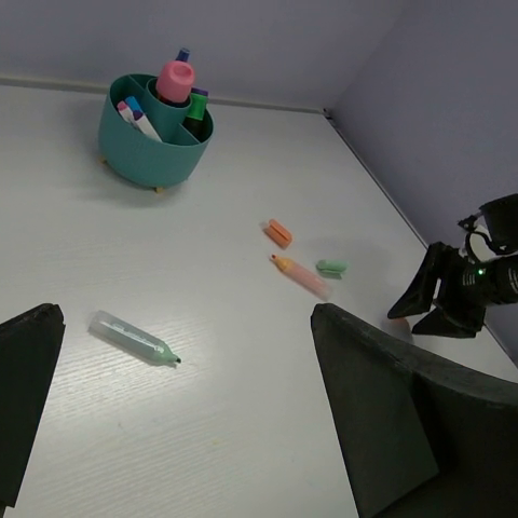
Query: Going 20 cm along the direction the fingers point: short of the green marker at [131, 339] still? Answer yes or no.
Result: no
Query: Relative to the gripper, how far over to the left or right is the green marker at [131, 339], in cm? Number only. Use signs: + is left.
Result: 6.8
